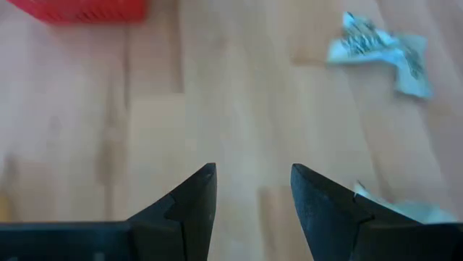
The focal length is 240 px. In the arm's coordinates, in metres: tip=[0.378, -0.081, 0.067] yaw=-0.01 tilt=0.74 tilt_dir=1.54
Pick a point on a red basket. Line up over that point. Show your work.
Red basket: at (55, 11)
Going straight down, the gripper lands at: (247, 191)
Gap right in the picture ≈ -0.148 m
Gap up in the picture ≈ 0.133 m
Picture right, in the arm's axes = (cos(yaw), sin(yaw)) = (cos(-0.01), sin(-0.01)) = (1.000, -0.010)
Picture up, in the arm's axes = (-sin(yaw), cos(yaw)) = (0.010, 1.000)
Move = gap right * picture right + gap up * picture up = -0.148 * (1.000, -0.010) + 0.133 * (0.010, 1.000) = (-0.147, 0.134) m
Target = tip + move = (0.378, -0.081) + (-0.147, 0.134) = (0.231, 0.053) m
Length of the move = sqrt((-0.147)^2 + 0.134^2) = 0.199 m
Lined up already (within 0.02 m)? 0.199 >= 0.02, so no
